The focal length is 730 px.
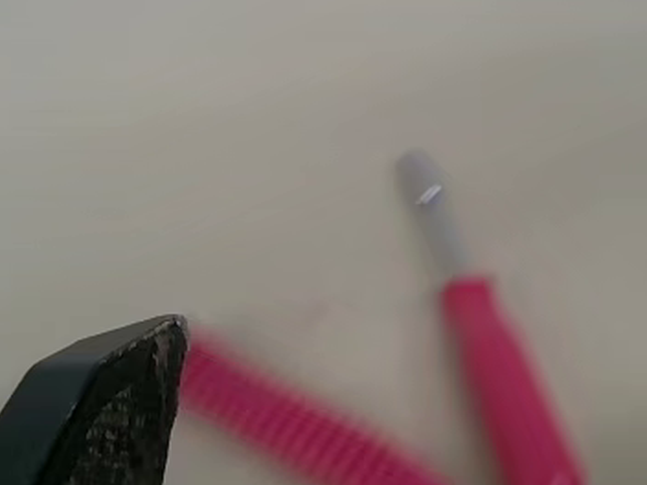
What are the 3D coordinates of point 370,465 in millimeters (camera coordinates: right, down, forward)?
(12, 57, 183)

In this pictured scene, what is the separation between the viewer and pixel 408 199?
0.282 meters

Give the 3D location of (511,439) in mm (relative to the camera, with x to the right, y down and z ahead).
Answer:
(49, 52, 186)

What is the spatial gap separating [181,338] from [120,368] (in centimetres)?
2.4

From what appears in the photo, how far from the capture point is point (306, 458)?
0.186 meters

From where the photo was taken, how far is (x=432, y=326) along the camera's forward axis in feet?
0.747

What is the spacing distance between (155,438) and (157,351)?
11mm

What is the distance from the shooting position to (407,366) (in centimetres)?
21.3

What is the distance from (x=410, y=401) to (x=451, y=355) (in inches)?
0.91

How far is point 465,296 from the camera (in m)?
0.231

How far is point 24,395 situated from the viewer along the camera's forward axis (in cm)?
7.1

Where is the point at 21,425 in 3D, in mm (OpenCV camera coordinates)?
(-27, 17, 67)

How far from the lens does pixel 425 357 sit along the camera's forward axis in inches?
8.52

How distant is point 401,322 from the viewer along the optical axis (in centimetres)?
22.8

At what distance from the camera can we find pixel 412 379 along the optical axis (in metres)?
0.209
